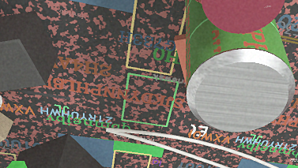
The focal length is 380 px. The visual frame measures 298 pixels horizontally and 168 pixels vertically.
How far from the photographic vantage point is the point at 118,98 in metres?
0.363

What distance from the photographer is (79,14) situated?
1.017ft

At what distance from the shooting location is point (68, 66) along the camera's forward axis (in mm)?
343

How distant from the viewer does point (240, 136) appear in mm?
385

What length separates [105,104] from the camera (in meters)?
0.369

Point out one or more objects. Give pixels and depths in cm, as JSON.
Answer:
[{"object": "can", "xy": [234, 73], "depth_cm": 16.8}, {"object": "cube", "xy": [13, 51], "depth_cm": 28.5}]

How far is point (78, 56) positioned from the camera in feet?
1.101

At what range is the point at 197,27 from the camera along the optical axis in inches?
7.82
